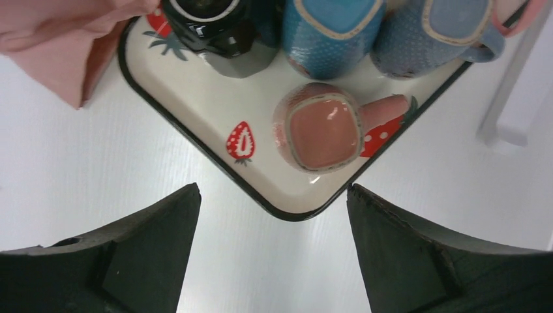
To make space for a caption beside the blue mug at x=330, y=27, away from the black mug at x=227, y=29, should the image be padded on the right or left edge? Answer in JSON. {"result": "right"}
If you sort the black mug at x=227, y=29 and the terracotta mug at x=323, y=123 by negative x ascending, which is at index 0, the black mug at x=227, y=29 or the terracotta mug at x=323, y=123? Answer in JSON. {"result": "the terracotta mug"}
